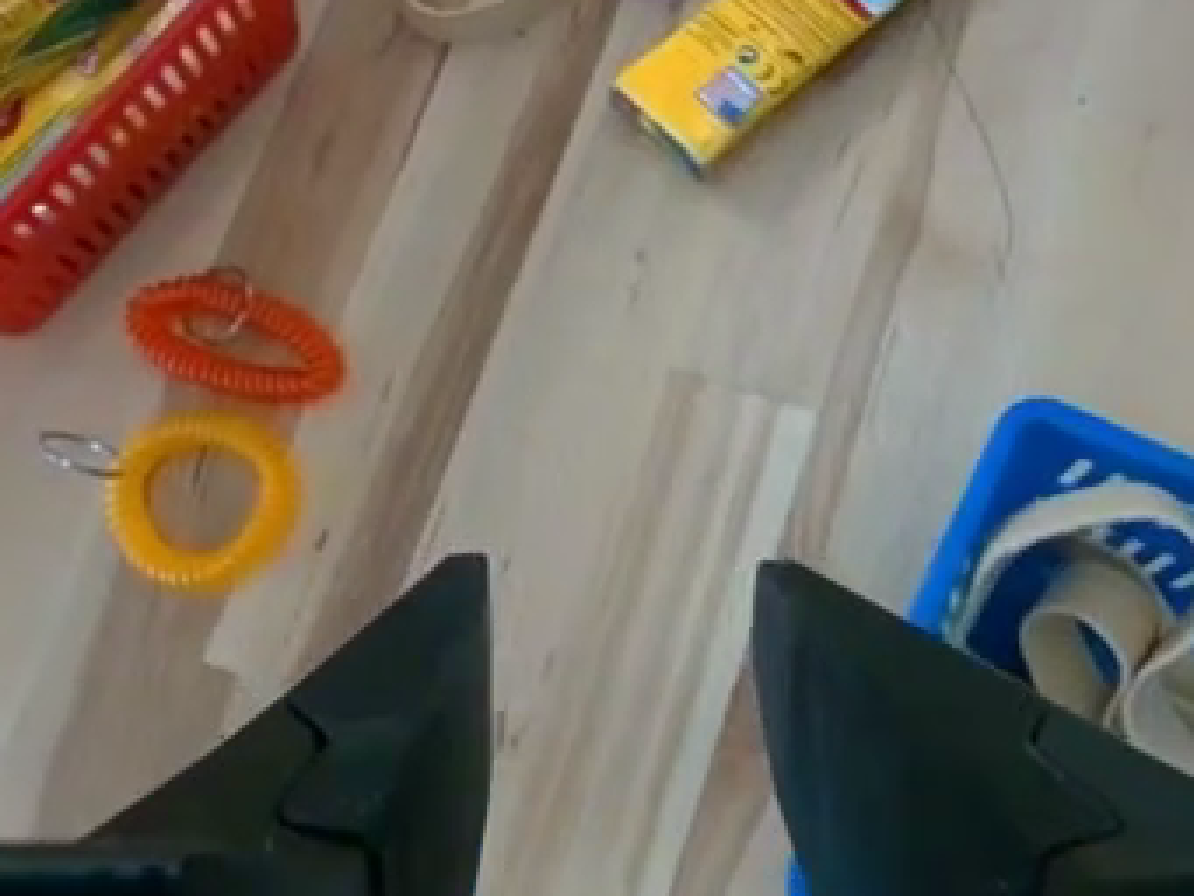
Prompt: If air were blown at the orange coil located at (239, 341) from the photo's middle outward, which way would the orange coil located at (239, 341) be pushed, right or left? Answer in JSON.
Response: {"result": "left"}

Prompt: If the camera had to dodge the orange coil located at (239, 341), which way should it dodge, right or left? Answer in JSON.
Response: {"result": "right"}

